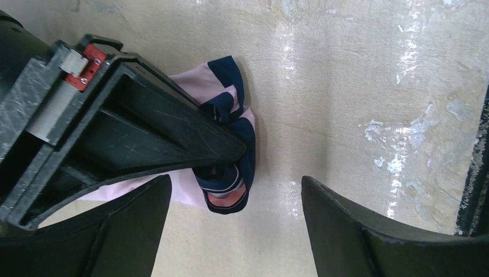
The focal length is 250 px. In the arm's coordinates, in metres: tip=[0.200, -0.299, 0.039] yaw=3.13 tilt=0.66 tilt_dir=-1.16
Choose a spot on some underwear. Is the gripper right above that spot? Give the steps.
Underwear: pixel (248, 149)
Going straight down, the gripper lands at: (237, 178)
Error right in the image: about 0.003 m
Error up in the image: about 0.016 m
Image right, in the arm's axes = (cos(yaw), sin(yaw)) = (cos(3.13), sin(3.13)) = (-1.000, 0.012)
Image up, in the arm's axes = (-sin(yaw), cos(yaw)) = (-0.012, -1.000)
Move = error right * image right + error up * image up = 0.003 * (-1.000, 0.012) + 0.016 * (-0.012, -1.000) = (-0.003, -0.016) m
Target = tip + move = (0.200, -0.299) + (-0.003, -0.016) = (0.197, -0.315) m
Distance to move = sqrt((-0.003)^2 + (-0.016)^2) = 0.016 m
Lined up (within 0.02 m)? 0.016 < 0.02, so yes
